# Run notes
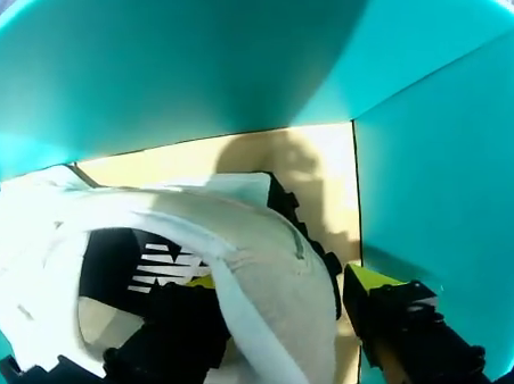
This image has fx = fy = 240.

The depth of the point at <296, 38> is 53 millimeters.
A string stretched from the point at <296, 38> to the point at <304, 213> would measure 120 millimeters.
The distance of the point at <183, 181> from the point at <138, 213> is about 78 millimeters.
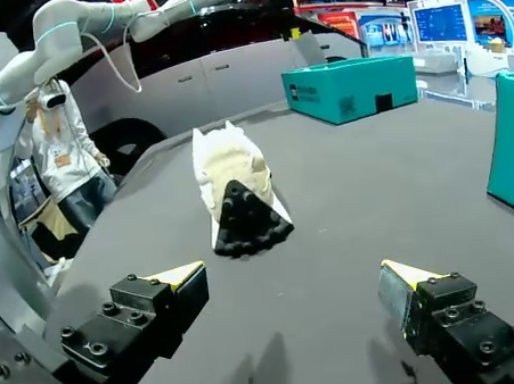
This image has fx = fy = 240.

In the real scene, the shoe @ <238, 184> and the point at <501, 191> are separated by 289 millimeters, point to point.
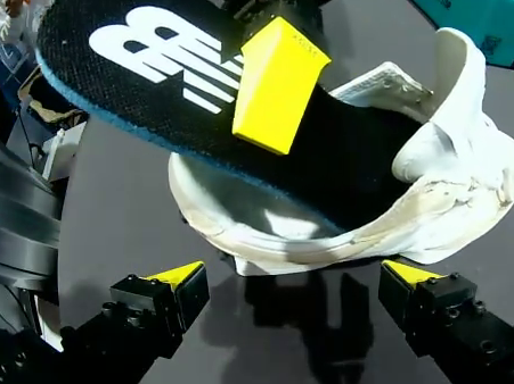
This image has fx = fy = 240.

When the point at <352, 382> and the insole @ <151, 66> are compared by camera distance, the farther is the point at <352, 382>.
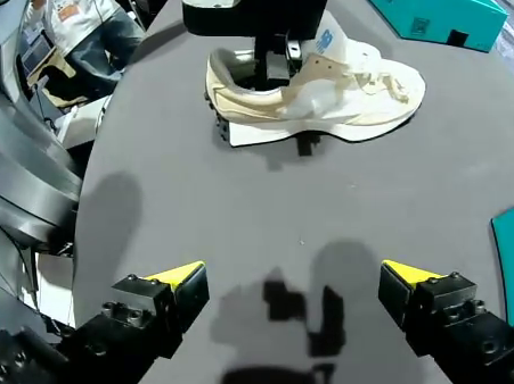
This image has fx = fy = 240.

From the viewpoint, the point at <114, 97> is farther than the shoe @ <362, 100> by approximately 171 millimeters.
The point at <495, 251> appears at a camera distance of 191 millimeters.
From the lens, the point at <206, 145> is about 321 millimeters away.
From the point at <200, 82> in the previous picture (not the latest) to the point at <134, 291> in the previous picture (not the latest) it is 70 millimeters.
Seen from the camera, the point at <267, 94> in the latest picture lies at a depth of 236 millimeters.
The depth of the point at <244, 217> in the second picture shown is 230 millimeters.
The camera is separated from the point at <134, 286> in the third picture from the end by 79 millimeters.
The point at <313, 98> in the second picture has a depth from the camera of 610 millimeters.
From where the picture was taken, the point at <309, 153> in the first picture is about 154 millimeters away.
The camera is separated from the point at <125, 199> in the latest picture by 313 millimeters.
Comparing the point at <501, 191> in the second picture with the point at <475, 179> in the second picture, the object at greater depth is the point at <475, 179> in the second picture.
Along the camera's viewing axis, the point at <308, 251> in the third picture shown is 107 millimeters out.
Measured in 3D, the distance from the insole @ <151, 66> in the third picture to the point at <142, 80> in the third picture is 5 millimeters.
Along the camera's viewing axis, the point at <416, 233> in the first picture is 97 millimeters out.
